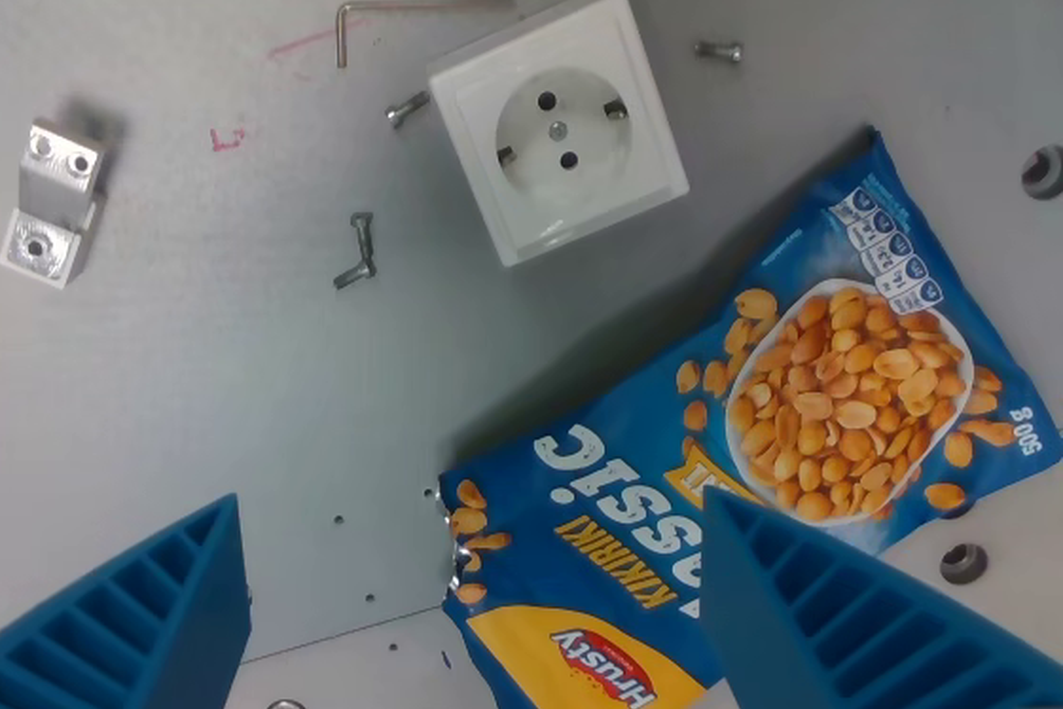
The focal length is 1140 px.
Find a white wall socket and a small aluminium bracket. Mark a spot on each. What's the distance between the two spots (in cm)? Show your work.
White wall socket: pixel (552, 107), depth ≈ 30.0 cm
Small aluminium bracket: pixel (54, 220), depth ≈ 31.2 cm
Difference in the image plane ≈ 13.7 cm
Depth difference = 31.2 - 30.0 = 1.2 cm
Straight-line distance = √(difference in the image plane² + depth difference²) = √(13.7² + 1.2²) = 13.8 cm
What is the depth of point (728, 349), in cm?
31.7
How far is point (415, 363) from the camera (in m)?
0.35
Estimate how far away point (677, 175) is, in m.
0.30
